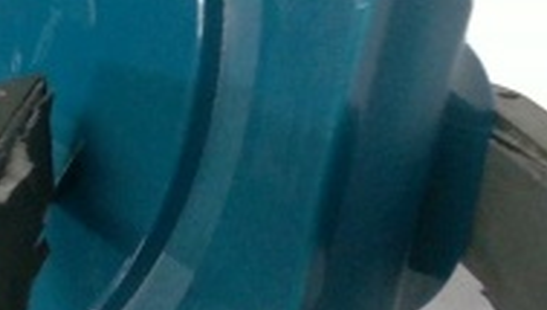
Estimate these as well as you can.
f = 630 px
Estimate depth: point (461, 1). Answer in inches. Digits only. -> 2.7
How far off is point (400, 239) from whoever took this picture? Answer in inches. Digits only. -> 2.8
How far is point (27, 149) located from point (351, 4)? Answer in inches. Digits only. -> 1.8
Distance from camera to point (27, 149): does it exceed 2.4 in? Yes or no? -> Yes.
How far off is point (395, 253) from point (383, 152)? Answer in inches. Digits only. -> 0.5
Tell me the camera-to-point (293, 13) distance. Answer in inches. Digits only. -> 2.6
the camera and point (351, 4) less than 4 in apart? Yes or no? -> Yes.
